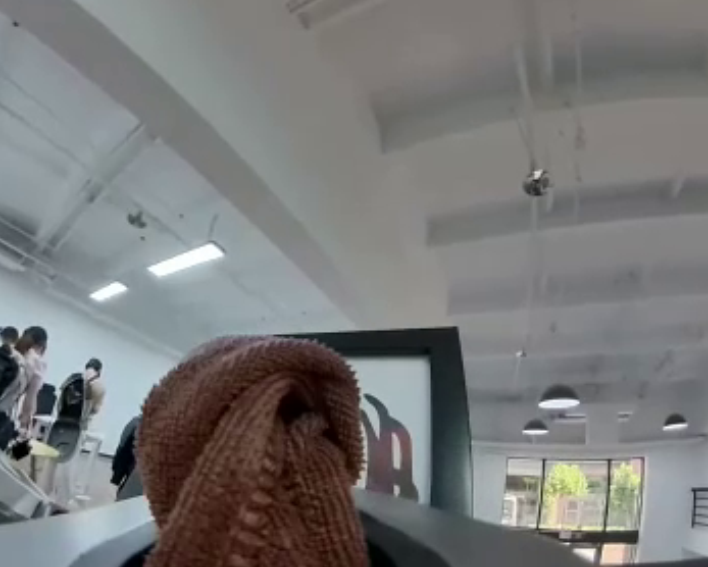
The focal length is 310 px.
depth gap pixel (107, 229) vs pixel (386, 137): 100 cm
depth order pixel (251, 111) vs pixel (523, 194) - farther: pixel (523, 194)
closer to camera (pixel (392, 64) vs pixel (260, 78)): pixel (260, 78)
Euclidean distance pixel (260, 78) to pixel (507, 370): 659 cm
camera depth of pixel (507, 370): 617 cm
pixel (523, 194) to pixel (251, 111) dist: 289 cm
